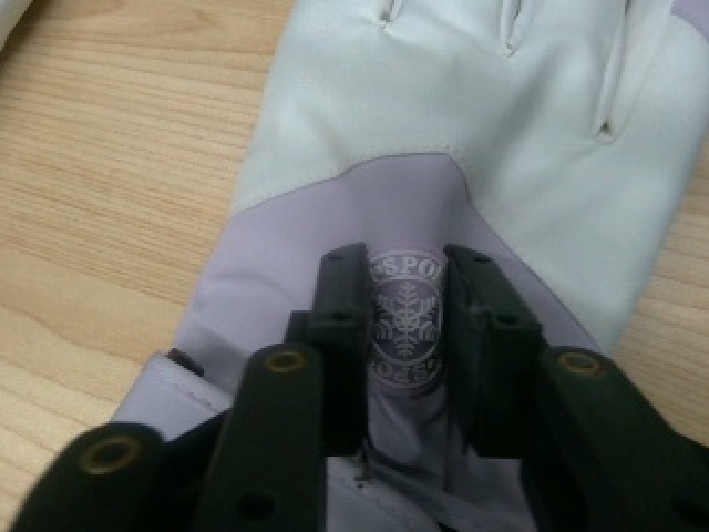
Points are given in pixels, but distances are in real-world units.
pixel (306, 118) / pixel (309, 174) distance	0.5 in.
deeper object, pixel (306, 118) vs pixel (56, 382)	Pixel (56, 382).
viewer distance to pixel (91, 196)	6.0 in.
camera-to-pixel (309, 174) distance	3.8 in.
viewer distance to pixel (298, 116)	3.9 in.
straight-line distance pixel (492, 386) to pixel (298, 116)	2.5 in.
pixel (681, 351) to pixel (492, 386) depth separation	2.1 in.
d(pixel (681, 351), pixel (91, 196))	6.9 in.
